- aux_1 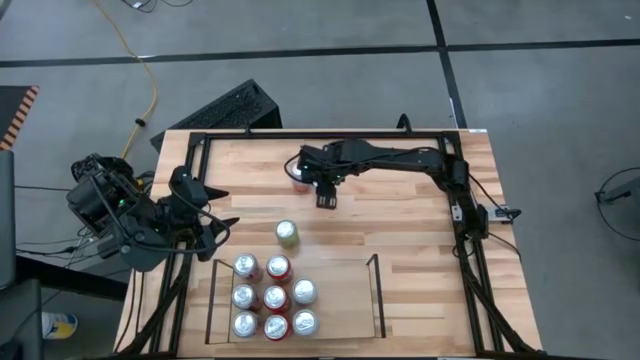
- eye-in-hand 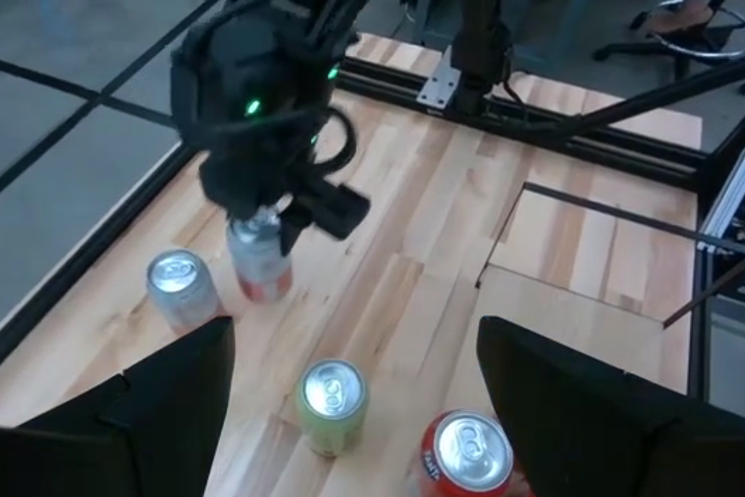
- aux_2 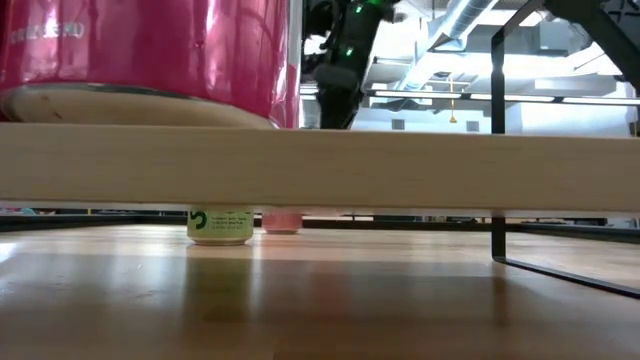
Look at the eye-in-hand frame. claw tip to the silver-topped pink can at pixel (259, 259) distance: 364 millimeters
